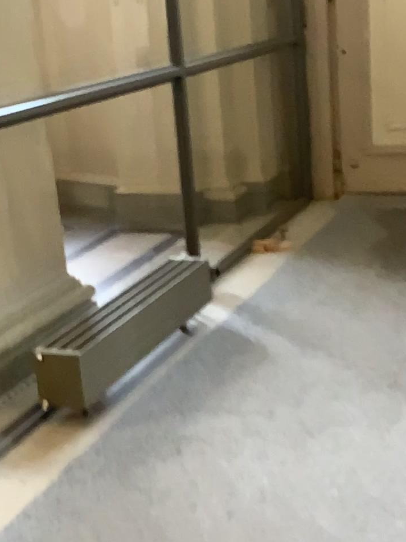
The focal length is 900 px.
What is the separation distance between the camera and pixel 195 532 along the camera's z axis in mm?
2571

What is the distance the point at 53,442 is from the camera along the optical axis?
10.4 feet

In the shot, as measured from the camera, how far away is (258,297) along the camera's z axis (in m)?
4.53

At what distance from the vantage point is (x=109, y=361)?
3.37m

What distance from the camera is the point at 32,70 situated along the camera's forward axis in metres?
3.92

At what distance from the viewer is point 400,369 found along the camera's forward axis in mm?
3560

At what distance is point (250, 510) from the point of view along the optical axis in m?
2.66

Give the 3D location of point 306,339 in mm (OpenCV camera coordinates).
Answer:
(443, 296, 3943)

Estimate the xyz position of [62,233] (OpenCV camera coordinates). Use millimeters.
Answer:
(-750, -202, 4774)

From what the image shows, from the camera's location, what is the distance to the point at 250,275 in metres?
4.87

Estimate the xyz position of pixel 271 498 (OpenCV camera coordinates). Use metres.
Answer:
(0.20, 0.67, 2.71)

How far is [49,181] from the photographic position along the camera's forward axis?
13.6ft
